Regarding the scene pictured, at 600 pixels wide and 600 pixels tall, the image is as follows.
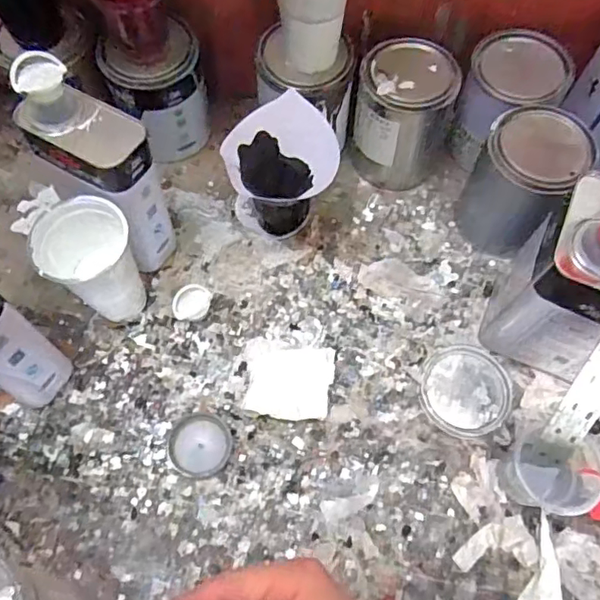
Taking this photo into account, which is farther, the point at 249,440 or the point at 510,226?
the point at 510,226

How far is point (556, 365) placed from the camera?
560 millimetres

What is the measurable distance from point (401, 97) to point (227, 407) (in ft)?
1.205

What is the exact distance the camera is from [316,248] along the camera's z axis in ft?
2.109

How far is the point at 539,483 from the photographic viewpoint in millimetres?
534

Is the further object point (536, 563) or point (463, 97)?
point (463, 97)

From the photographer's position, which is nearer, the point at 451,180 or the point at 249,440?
the point at 249,440

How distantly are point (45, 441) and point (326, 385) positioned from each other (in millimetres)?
280

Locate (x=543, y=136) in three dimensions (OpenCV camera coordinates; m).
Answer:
(0.237, -0.159, 0.543)

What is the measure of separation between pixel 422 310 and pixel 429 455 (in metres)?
0.157

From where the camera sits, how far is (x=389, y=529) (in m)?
0.522

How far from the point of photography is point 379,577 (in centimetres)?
50.7

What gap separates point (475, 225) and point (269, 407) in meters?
0.320

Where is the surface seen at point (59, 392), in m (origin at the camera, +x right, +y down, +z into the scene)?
(-0.245, 0.094, 0.569)

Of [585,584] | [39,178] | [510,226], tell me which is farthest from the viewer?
[39,178]

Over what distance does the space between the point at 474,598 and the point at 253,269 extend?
0.391 m

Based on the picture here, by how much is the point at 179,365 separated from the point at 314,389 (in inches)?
5.84

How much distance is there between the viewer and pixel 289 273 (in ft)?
2.066

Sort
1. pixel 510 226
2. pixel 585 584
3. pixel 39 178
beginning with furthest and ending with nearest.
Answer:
pixel 39 178
pixel 510 226
pixel 585 584

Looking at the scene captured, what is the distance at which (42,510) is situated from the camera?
0.526 m

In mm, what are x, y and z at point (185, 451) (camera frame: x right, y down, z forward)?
(-112, 147, 543)

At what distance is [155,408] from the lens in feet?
1.851

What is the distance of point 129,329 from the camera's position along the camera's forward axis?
0.601 metres
